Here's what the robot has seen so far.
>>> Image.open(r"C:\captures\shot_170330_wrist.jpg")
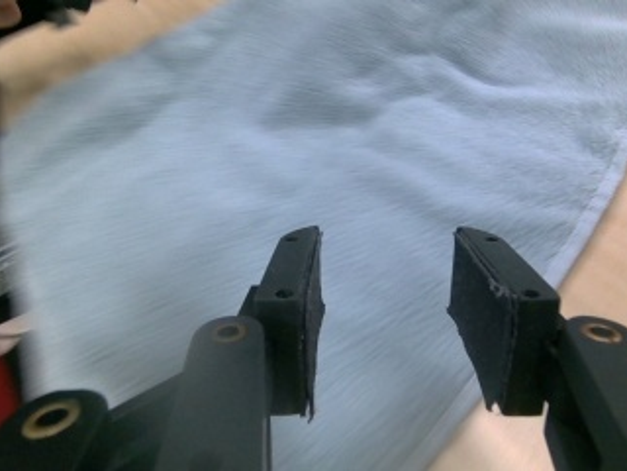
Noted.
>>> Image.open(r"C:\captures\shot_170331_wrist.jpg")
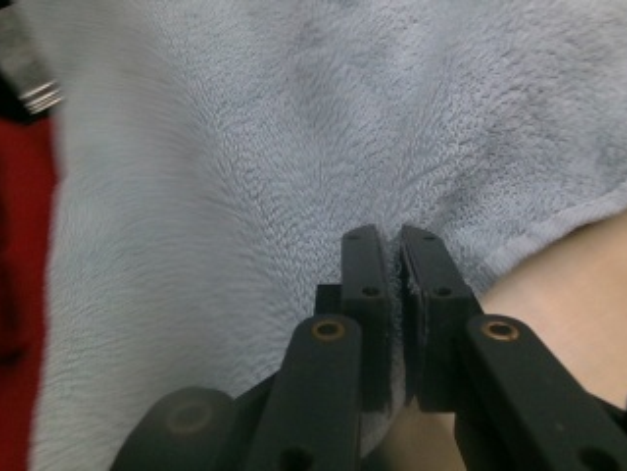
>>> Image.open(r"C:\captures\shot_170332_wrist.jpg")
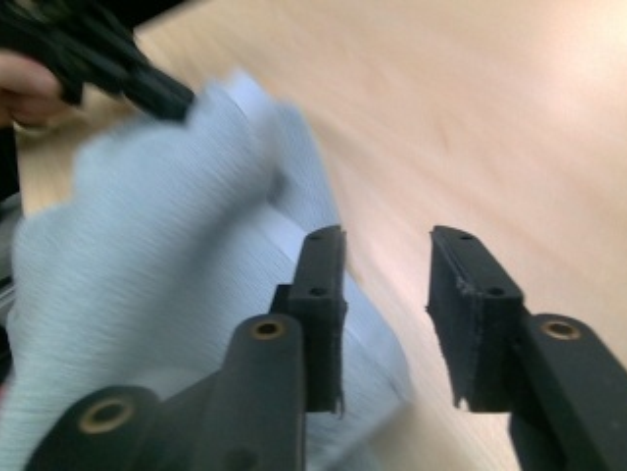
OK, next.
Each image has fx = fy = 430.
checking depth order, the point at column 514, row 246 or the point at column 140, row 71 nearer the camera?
the point at column 514, row 246
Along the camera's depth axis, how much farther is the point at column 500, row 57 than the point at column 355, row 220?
0.052 meters
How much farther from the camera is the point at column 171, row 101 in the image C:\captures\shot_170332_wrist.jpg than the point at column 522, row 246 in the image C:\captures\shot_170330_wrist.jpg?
0.123 meters
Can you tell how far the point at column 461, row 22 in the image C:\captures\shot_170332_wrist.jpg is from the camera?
0.327 meters
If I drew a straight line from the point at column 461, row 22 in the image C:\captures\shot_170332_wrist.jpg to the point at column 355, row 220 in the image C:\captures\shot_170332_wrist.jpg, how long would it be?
0.207 meters
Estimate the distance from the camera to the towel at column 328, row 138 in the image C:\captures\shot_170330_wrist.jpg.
0.247 meters
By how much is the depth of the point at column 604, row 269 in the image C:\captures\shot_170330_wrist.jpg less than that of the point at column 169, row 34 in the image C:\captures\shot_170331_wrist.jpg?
0.025 meters
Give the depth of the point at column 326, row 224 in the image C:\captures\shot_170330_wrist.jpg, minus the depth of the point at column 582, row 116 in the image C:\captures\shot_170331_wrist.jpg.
0.080 meters
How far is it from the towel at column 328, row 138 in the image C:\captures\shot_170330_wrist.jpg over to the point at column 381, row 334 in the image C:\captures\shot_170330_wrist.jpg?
0.125 meters
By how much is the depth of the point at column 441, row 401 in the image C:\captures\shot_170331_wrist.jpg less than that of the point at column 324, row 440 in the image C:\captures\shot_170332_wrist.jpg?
0.088 meters
